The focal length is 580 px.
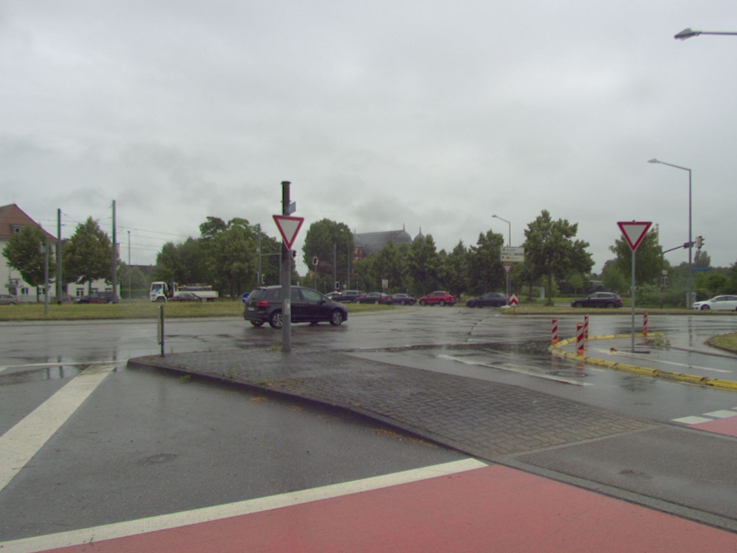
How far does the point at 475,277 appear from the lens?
71046 mm

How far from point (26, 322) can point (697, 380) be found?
25.2 metres

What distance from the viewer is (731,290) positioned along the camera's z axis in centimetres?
5665

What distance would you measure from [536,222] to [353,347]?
51.9 meters

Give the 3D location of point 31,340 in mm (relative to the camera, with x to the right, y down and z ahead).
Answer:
(-10461, 1936, 18173)

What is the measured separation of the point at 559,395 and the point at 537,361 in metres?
1.03

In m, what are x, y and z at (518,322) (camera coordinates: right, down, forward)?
(9.23, 2.75, 35.17)

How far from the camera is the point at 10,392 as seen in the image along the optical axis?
8.88 metres

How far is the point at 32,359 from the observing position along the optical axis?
13149 millimetres

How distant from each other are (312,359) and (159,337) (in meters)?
3.11

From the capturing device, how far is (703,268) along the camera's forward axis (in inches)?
1515

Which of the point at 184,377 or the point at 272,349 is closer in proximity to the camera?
the point at 184,377

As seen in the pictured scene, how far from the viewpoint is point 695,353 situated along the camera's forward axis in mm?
14117

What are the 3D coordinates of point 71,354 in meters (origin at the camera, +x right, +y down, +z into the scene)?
(-7.19, 1.84, 14.16)

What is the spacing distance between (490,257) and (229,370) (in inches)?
2488

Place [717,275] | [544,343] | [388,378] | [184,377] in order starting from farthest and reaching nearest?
[717,275] → [544,343] → [184,377] → [388,378]

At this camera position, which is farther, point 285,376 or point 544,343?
point 544,343

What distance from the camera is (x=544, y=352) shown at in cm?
1533

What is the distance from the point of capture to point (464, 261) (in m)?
70.0

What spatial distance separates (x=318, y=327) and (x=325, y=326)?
342 mm

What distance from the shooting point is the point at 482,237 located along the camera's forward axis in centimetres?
7049

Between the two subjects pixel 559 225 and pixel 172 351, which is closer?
pixel 172 351

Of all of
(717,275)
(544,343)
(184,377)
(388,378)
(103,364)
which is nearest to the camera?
(388,378)
